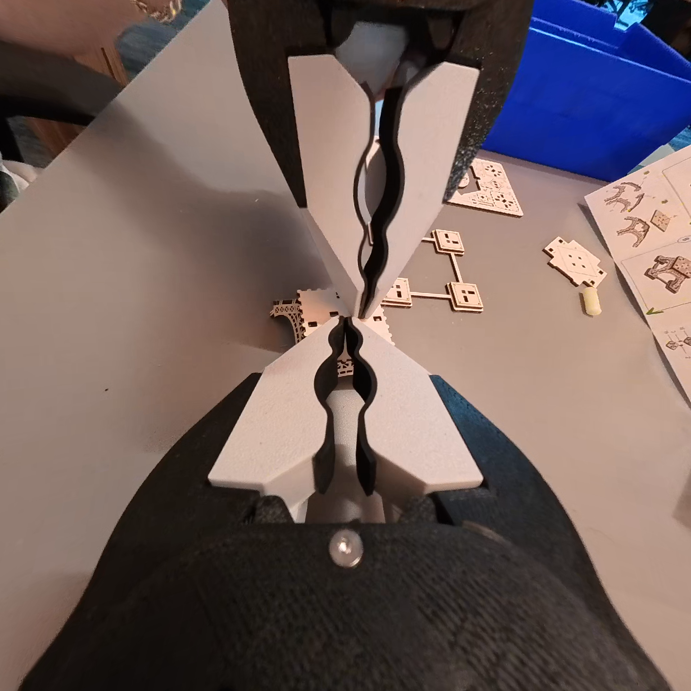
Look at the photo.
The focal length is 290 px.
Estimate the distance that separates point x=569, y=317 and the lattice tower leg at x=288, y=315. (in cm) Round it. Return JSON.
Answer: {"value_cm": 23}
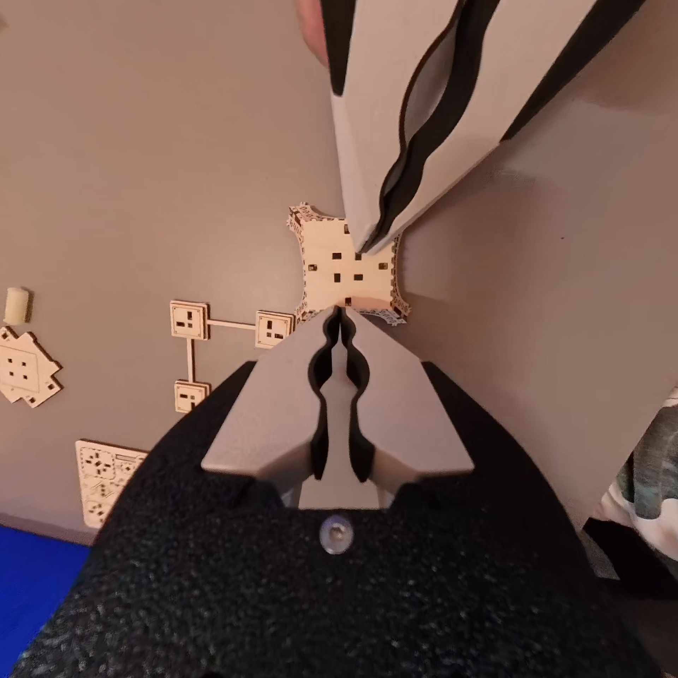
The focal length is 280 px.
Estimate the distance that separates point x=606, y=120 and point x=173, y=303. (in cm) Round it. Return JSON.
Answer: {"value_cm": 27}
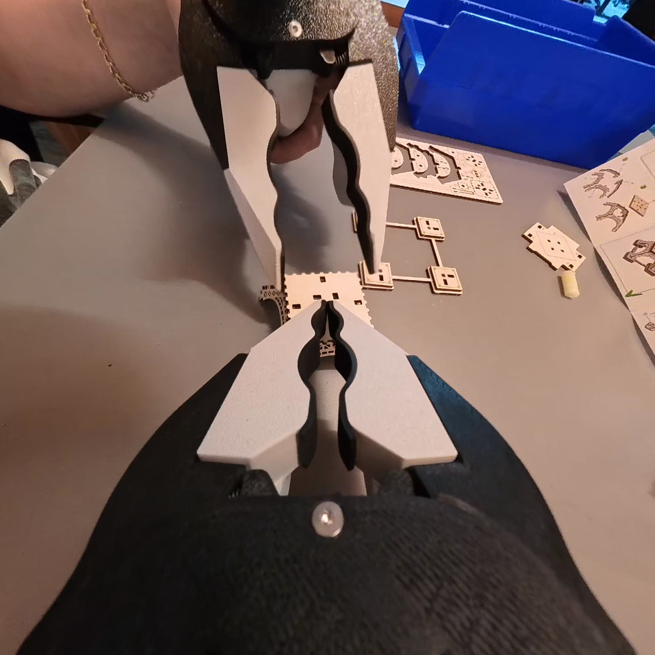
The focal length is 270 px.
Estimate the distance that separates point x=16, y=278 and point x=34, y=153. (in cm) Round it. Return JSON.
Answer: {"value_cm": 34}
